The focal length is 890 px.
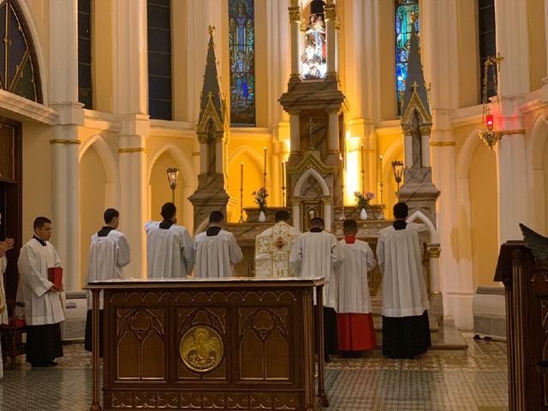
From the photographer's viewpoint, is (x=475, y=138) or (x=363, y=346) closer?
(x=363, y=346)

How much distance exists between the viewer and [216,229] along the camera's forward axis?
40.8 ft

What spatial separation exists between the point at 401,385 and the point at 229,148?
12.3 m

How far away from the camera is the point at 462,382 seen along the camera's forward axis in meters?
9.45

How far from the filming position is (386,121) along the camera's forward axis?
21.1 metres

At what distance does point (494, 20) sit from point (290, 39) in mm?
4461

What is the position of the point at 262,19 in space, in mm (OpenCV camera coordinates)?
(-282, -4544, 21719)

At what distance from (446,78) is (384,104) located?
2140mm

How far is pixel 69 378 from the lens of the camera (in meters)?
10.3

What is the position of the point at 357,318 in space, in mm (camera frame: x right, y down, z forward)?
(1131, 1537, 12055)

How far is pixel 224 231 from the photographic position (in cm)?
1277

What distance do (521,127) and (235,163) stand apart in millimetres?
7280

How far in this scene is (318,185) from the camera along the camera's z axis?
51.6 feet

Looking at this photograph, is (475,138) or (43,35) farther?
(475,138)

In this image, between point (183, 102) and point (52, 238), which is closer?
point (52, 238)

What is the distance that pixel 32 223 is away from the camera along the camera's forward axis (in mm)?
15672

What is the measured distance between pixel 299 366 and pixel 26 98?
9477 millimetres

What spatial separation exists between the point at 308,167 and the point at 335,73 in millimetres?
2349

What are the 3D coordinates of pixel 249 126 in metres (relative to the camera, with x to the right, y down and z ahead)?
(-0.59, -1.92, 21.55)

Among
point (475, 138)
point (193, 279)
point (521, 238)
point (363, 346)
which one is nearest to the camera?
point (193, 279)

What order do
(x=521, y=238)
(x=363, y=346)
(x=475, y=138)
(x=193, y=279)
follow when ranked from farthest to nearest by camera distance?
(x=475, y=138) > (x=521, y=238) > (x=363, y=346) > (x=193, y=279)

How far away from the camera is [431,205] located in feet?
49.9

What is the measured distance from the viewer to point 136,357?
24.9ft
